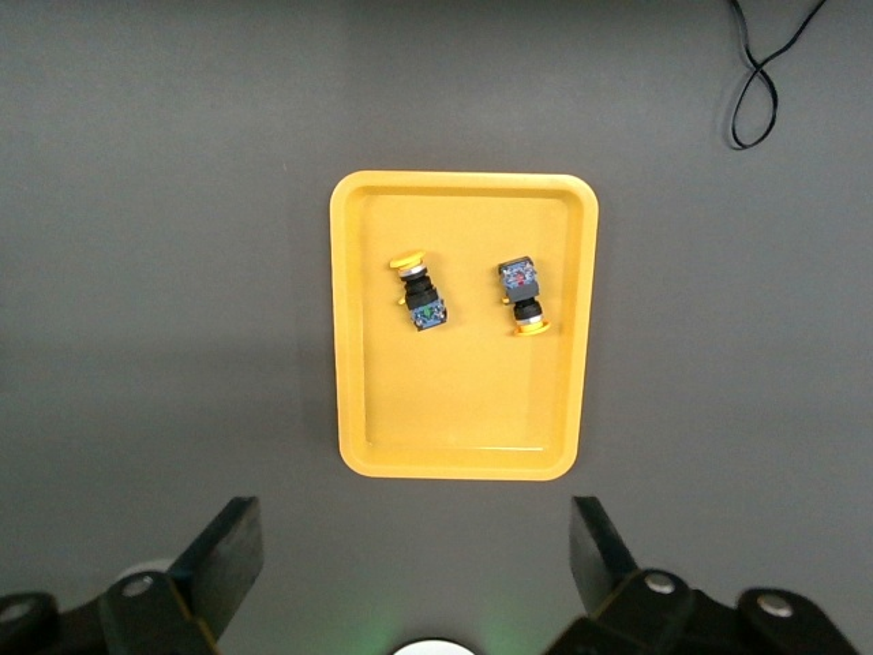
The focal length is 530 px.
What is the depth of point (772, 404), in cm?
59.1
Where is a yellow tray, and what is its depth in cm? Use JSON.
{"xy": [464, 396], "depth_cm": 59.9}
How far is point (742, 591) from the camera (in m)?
0.657
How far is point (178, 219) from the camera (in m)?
0.557
